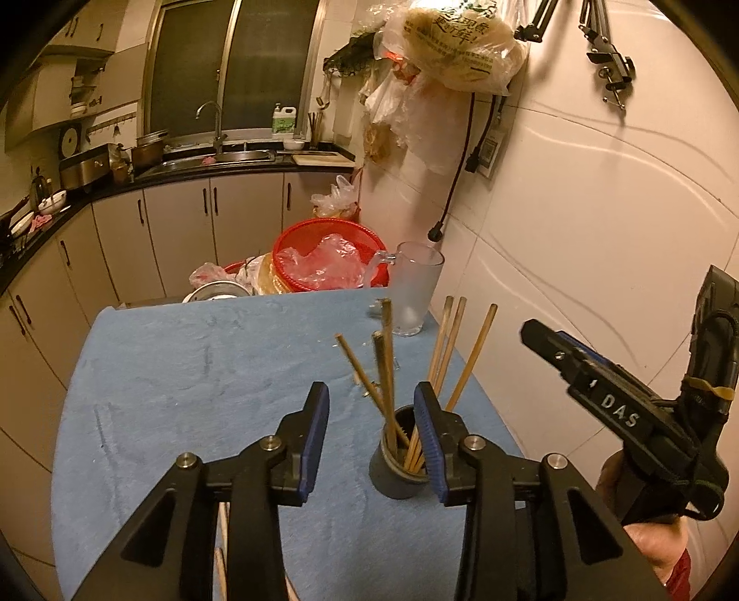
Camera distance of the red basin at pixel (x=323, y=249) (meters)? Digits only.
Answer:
0.722
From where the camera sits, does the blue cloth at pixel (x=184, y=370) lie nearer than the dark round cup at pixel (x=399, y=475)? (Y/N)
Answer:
N
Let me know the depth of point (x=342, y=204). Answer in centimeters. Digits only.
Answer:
113.0
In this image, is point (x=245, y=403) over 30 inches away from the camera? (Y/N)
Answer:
N
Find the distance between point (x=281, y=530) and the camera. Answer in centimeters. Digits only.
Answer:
23.3
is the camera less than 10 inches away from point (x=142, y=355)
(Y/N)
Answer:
N
